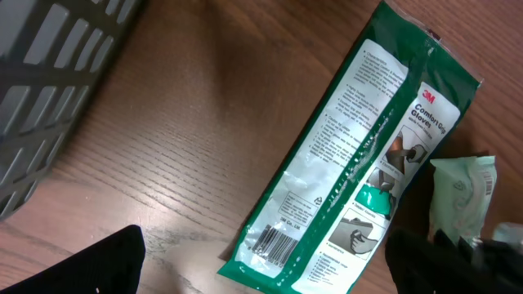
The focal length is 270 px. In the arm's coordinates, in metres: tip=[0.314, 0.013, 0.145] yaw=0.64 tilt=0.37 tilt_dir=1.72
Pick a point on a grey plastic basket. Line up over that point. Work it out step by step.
Grey plastic basket: at (62, 35)
Spot straight below the gripper: (232, 161)
Gap right in the image ≈ -0.081 m
Gap up in the image ≈ 0.078 m
Image right, in the arm's axes = (cos(yaw), sin(yaw)) = (cos(0.64), sin(0.64)) = (0.802, 0.597)
Image up, in the arm's axes = (-sin(yaw), cos(yaw)) = (-0.597, 0.802)
Move = gap right × image right + gap up × image up = -0.081 × (0.802, 0.597) + 0.078 × (-0.597, 0.802) = (-0.112, 0.014) m
Target = tip + move = (0.314, 0.013) + (-0.112, 0.014) = (0.202, 0.027) m
Distance to move = √((-0.112)² + 0.014²) = 0.113 m
Already lined up (within 0.02 m)? 0.113 ≥ 0.02, so no
